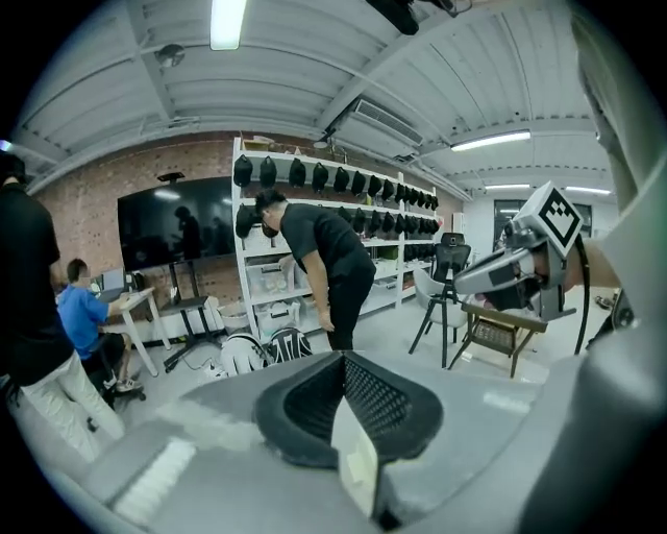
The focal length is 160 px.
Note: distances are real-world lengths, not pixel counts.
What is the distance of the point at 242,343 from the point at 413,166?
3.542m

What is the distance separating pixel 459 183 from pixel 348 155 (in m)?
3.423

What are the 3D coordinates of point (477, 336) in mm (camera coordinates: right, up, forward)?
(1097, -510, 923)

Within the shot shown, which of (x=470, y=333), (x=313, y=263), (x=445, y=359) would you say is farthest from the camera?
(x=445, y=359)

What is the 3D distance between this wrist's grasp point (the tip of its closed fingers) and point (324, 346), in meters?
1.548

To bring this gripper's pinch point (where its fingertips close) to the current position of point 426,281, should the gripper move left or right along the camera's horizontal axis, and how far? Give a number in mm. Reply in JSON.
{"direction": "right", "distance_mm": 836}

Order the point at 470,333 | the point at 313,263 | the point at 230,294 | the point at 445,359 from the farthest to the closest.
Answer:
the point at 230,294, the point at 445,359, the point at 470,333, the point at 313,263

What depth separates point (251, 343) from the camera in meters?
1.038

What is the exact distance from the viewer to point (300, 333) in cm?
119.7

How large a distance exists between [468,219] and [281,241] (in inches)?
211.33

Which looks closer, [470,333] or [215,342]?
[470,333]

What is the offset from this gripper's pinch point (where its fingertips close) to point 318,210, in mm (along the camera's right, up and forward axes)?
(-100, 364, 661)

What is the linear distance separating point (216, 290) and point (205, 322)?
399mm

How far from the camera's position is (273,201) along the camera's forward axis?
0.828 metres

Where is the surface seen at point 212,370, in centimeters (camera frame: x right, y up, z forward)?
(-111.4, -89.8, 104.8)

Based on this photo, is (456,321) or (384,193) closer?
(456,321)

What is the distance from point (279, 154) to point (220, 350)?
77.92 inches

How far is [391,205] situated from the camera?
2.132m

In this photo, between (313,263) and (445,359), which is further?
(445,359)

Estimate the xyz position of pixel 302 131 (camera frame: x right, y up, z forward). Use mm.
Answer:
(-424, 1752, 1579)

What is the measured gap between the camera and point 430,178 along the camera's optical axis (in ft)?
9.341

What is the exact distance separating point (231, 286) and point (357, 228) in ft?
5.281

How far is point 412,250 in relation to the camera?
213.5 cm

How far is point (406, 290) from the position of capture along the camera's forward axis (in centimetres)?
236.5

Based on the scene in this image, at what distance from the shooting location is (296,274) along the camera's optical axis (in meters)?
1.408

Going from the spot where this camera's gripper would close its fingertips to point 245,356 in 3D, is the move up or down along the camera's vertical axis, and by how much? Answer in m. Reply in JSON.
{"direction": "down", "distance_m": 0.555}

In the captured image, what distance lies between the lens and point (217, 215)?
3.747ft
